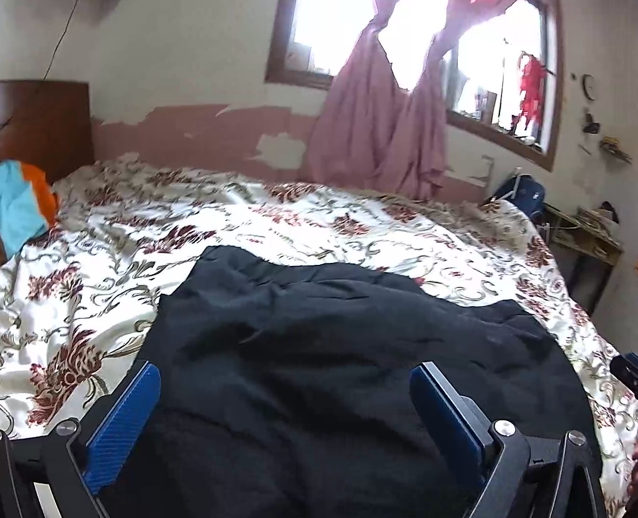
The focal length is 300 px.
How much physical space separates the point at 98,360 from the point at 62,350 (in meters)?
0.14

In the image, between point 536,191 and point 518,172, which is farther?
point 518,172

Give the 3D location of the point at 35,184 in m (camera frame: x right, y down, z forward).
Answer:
(-0.828, -0.248, 0.585)

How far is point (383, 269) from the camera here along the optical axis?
673 millimetres

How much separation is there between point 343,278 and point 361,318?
2.88 inches

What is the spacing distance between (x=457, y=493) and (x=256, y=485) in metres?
0.14

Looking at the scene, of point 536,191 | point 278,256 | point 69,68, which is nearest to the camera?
point 278,256

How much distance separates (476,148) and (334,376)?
1584 millimetres

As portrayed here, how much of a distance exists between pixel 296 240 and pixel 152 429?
53.0 centimetres

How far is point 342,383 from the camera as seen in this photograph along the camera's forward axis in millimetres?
210

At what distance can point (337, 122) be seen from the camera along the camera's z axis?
124.4 centimetres

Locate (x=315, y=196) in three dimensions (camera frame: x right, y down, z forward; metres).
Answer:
(-0.012, -0.222, 1.072)

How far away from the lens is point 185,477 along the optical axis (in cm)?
13.7

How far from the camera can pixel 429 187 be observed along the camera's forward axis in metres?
1.38

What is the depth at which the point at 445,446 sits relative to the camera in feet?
0.26

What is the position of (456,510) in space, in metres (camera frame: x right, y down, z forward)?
(0.103, 0.169, 0.139)

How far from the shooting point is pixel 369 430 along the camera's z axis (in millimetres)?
183

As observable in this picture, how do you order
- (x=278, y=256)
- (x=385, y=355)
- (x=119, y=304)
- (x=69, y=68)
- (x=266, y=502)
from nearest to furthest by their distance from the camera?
(x=266, y=502)
(x=385, y=355)
(x=119, y=304)
(x=278, y=256)
(x=69, y=68)

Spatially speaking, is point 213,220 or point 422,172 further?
point 422,172

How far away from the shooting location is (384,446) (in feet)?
0.57

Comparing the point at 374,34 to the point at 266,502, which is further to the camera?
the point at 374,34

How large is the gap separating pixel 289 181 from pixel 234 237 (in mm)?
859

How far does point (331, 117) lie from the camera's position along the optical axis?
1.24 meters
